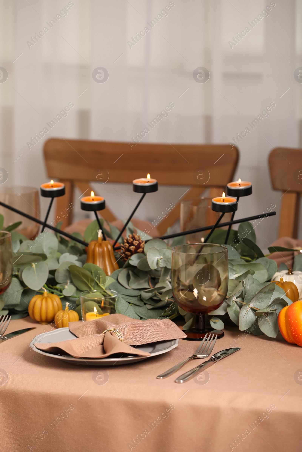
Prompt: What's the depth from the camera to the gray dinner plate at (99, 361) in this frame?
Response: 1.063 m.

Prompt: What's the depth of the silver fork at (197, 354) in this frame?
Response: 1.112 m.

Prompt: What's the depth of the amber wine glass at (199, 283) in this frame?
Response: 1.147 m.

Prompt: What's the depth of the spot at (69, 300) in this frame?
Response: 1.354 m.

